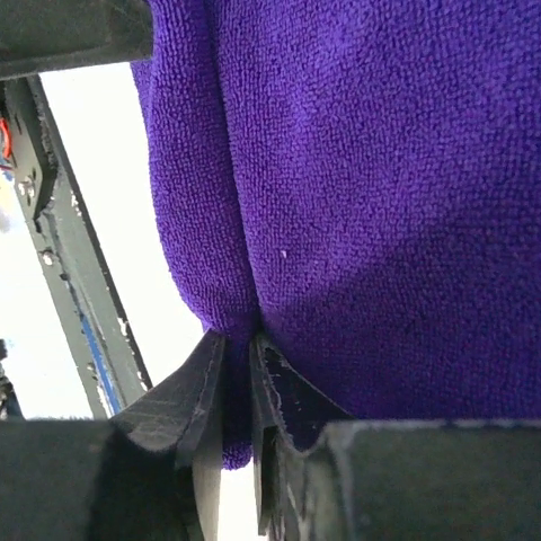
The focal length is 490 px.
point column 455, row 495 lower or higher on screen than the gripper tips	lower
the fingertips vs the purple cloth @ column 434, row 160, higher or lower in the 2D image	lower
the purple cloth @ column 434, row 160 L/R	right
